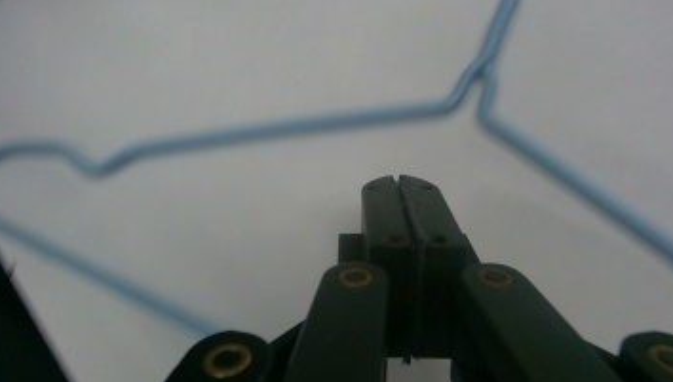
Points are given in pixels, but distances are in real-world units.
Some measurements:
### Judging from the image, how far is the spot at pixel (x=432, y=80) from the spot at pixel (x=23, y=289)? A rough figure will do. Use a full sentence.
The direct distance between the spot at pixel (x=432, y=80) and the spot at pixel (x=23, y=289) works out to 18 cm.

### Measure how far the spot at pixel (x=4, y=213) and the spot at pixel (x=44, y=312) are from each other. A rough figure will do. Reply in plain English.
Straight-line distance, the spot at pixel (x=4, y=213) to the spot at pixel (x=44, y=312): 5 cm.

### Compute the depth of the spot at pixel (x=442, y=33) in camera coordinates. A rough figure will do. Use a full sentence.
From the look of it, the spot at pixel (x=442, y=33) is 15 cm from the camera.

### closest to cam between the spot at pixel (x=432, y=80) and the spot at pixel (x=4, y=213)? Use a full sentence.
Between the spot at pixel (x=432, y=80) and the spot at pixel (x=4, y=213), the lens is nearest to the spot at pixel (x=432, y=80).

### I want to know how far the spot at pixel (x=187, y=249) is from the camera. A rough figure will do. Use a full sentence.
From the look of it, the spot at pixel (x=187, y=249) is 16 cm from the camera.

### What's the depth of the spot at pixel (x=44, y=312) in this frame? A rough figure will do. Use a full sentence.
Relative to the camera, the spot at pixel (x=44, y=312) sits at a depth of 16 cm.

### Is it more than 7 cm from the camera to the spot at pixel (x=141, y=196)?
yes

### need distance the spot at pixel (x=442, y=33) to the spot at pixel (x=187, y=249)
A rough figure will do. Use a full sentence.
The distance from the spot at pixel (x=442, y=33) to the spot at pixel (x=187, y=249) is 12 cm.

